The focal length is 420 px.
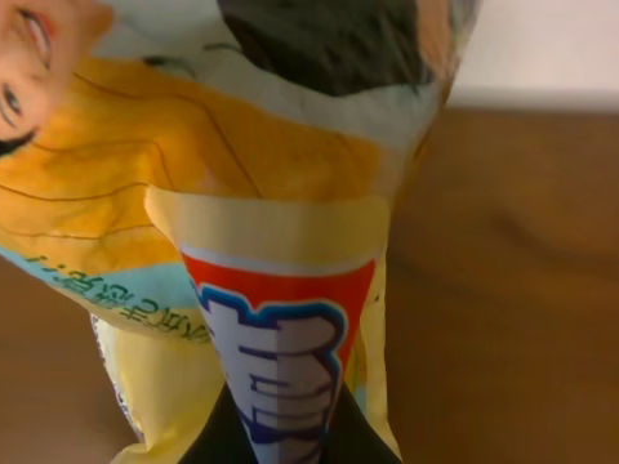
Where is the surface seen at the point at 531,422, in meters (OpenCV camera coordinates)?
(0.105, 0.091, 0.208)

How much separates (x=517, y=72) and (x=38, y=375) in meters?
0.292

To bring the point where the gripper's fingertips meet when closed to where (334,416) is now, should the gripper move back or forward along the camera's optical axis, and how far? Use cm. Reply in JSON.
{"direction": "back", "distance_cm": 3.1}

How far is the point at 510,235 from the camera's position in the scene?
231 millimetres

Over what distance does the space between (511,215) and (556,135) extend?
58 mm

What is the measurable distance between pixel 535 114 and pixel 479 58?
4.6cm

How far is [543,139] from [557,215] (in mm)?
44

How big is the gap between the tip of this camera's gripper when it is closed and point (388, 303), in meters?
0.124

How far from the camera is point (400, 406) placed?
19.7cm

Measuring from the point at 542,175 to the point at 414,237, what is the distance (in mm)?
85

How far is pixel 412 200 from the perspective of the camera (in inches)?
8.90

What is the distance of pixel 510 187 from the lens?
23.8cm

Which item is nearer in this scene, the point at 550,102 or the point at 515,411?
the point at 515,411

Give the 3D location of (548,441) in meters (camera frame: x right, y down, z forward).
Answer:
(0.113, 0.099, 0.207)

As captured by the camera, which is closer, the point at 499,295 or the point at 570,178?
the point at 499,295

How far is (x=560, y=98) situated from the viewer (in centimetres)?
25.8

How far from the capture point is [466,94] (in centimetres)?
24.7

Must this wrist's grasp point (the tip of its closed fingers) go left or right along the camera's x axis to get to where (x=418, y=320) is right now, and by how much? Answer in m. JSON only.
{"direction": "right", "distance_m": 0.061}

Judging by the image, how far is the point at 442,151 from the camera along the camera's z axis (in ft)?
0.777

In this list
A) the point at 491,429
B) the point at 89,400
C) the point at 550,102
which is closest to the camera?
the point at 89,400

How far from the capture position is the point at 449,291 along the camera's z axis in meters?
0.217

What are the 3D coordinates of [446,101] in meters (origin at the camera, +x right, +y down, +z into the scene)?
(0.078, -0.075, 0.246)

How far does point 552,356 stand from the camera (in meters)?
0.218

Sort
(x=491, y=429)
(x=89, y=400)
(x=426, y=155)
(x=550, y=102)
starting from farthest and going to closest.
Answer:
1. (x=550, y=102)
2. (x=426, y=155)
3. (x=491, y=429)
4. (x=89, y=400)

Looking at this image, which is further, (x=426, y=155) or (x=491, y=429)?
(x=426, y=155)

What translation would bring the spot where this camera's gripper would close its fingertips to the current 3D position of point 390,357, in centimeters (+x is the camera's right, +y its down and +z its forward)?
(4.6, 2.5, 10.8)
